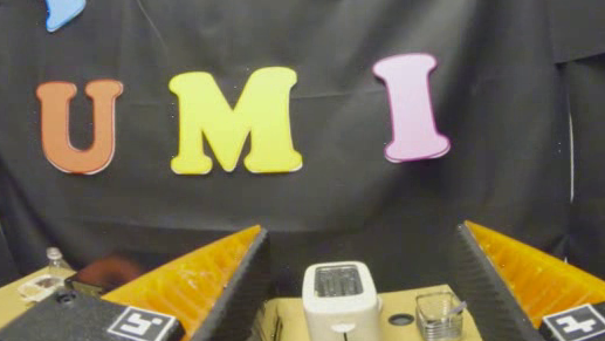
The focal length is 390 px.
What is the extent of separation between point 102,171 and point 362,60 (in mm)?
797

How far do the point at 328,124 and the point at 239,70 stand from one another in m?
0.282

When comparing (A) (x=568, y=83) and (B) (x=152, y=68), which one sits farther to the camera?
(B) (x=152, y=68)

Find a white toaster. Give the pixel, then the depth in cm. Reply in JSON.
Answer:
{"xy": [341, 312], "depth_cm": 58.5}

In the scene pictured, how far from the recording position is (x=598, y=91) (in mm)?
662

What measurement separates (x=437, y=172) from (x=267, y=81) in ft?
1.672

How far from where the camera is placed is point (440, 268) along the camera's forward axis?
0.948m

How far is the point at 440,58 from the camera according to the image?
858mm

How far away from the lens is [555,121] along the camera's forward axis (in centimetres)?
82.1

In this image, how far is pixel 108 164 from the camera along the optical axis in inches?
37.83

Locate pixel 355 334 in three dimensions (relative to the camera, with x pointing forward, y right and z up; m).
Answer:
(0.587, 0.077, -0.328)

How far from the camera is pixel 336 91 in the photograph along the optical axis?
91.8cm

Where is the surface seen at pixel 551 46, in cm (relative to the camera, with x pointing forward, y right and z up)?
(79.0, 66.9, 34.3)

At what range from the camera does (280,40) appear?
918 mm

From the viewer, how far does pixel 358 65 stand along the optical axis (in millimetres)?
903

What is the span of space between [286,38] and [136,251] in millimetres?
803

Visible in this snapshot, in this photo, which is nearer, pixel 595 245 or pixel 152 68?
pixel 595 245
